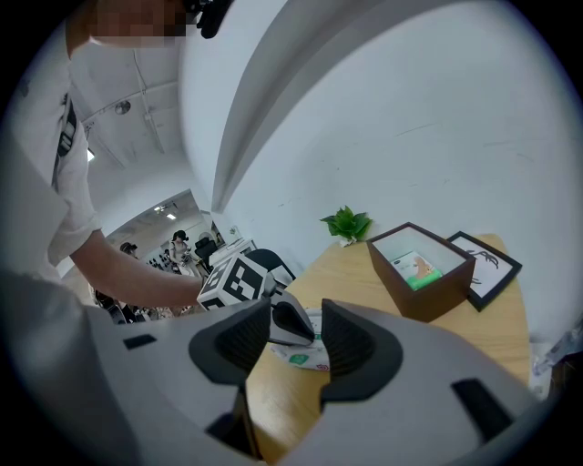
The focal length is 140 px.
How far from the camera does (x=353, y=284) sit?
1.129 feet

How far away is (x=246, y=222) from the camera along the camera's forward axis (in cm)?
159.7

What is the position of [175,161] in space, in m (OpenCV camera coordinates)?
(-2.483, -1.497, 2.183)

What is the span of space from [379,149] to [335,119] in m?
0.172

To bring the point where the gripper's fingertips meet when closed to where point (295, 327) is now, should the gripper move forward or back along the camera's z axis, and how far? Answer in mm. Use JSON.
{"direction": "forward", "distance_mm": 125}

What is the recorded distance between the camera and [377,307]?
0.245 metres

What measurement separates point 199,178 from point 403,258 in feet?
8.616

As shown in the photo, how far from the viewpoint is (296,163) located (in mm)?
585

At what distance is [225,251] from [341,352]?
189.9 cm

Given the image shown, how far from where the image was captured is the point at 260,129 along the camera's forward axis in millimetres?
629

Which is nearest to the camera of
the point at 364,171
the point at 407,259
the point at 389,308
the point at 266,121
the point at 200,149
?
the point at 389,308

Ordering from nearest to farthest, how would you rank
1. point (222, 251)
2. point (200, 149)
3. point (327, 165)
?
point (327, 165), point (200, 149), point (222, 251)

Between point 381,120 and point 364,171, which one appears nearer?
point 381,120

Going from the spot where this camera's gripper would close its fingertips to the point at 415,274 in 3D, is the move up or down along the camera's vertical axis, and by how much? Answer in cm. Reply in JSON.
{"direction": "down", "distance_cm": 3.6}

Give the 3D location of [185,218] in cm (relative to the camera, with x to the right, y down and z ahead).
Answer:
(-400.5, -50.2, 434.5)

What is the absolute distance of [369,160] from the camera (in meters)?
0.362

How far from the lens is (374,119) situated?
284mm

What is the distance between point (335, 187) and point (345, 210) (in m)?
0.099

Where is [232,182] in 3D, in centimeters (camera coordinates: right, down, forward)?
(-61.6, -51.0, 129.4)

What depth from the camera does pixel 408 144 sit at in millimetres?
258

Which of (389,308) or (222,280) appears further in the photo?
(389,308)

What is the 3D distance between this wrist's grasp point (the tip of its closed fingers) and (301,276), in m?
0.419

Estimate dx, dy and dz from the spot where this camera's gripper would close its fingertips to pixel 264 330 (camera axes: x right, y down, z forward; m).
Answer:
(-0.015, 0.024, -0.014)

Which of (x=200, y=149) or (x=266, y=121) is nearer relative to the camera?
(x=266, y=121)

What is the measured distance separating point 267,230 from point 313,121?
0.953 meters

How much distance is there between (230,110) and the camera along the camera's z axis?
0.462m

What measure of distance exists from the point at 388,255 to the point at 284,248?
0.891 metres
